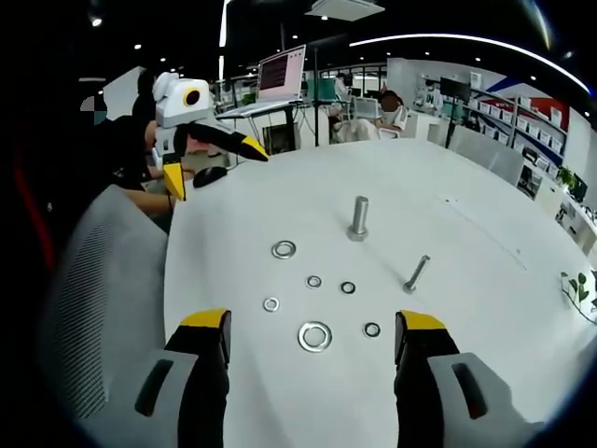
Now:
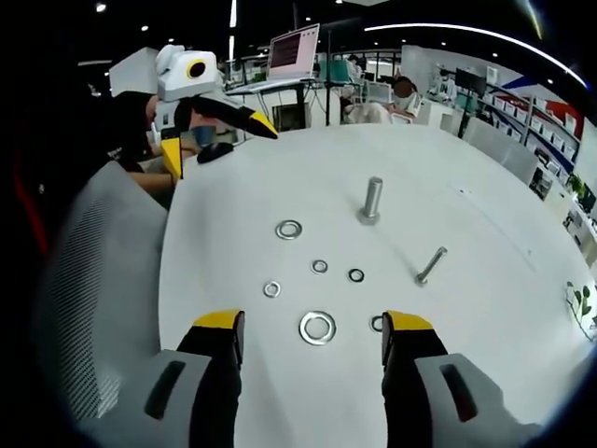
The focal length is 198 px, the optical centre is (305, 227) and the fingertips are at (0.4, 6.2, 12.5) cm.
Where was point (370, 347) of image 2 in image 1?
[366, 352]
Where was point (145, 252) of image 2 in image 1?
[147, 276]
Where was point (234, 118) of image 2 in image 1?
[227, 142]
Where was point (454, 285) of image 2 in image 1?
[442, 290]
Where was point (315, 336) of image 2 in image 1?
[313, 344]
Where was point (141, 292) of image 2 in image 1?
[146, 312]
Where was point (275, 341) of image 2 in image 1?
[276, 350]
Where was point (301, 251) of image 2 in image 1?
[296, 268]
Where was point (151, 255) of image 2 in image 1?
[153, 278]
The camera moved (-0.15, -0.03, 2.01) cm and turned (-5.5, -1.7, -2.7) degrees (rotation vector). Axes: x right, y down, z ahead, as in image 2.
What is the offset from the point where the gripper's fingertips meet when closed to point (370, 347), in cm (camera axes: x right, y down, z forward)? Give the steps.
In image 1: (366, 352)
Lens distortion: too large to triangulate
Depth ≈ 15.2 cm
Right of the camera ≈ 6.0 cm
Down from the camera ≈ 11.1 cm
From the fingertips = (right, down, depth) - fingertips = (6.0, 11.1, 15.2) - (0.4, 6.2, 12.5) = (5.6, 4.9, 2.7) cm
Between the fingers? no
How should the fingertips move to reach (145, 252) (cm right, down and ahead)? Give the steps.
In image 1: (147, 276)
Lens distortion: significant, but it mostly cancels in the depth
Corrected for the turn = (147, 276) rotated by (5.5, 1.7, 2.7) degrees = (157, 248)
Disparity in x = 157 - 145 = 12 px
Pixels from centre = 157 - 305 = -148 px
Depth = (focal length × move right - pixels from centre × move ahead) / disparity = (198 × (-0.15) - (-148) × 2.01) / 12 = (-29.7 - (-297.48)) / 12 = 267.78 / 12 = 22.3 cm
Right of the camera ≈ -24.1 cm
Down from the camera ≈ 3.7 cm
From the fingertips = (right, down, depth) - fingertips = (-24.1, 3.7, 22.3) - (0.4, 6.2, 12.5) = (-24.5, -2.5, 9.8) cm
Between the fingers? no
